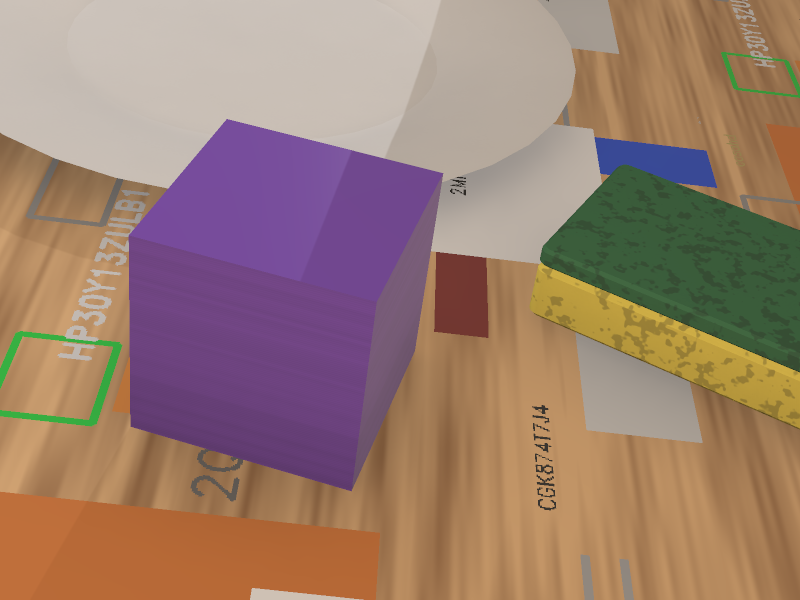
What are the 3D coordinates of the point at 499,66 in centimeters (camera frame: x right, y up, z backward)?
(3.8, 9.0, -50.9)

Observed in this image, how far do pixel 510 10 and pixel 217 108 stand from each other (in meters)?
0.144

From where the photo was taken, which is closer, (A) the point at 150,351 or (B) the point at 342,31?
(A) the point at 150,351

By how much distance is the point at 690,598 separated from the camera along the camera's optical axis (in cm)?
31.9

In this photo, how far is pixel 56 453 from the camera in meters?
0.332

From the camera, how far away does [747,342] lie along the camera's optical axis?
36.6 cm

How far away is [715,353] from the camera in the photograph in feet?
1.224

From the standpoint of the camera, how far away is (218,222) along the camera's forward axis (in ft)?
1.034

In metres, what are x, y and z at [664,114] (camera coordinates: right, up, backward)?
(0.104, 0.073, -0.516)

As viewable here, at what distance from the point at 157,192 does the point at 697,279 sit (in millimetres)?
175

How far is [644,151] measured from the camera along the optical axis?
1.610ft

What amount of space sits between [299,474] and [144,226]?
0.075 metres

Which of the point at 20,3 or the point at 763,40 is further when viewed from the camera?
the point at 763,40

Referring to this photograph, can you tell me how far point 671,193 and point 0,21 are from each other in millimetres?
255

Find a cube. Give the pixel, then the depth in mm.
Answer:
(279,300), 305 mm

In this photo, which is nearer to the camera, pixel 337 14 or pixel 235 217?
pixel 235 217

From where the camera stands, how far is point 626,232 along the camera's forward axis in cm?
39.9

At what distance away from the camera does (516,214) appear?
0.446 metres
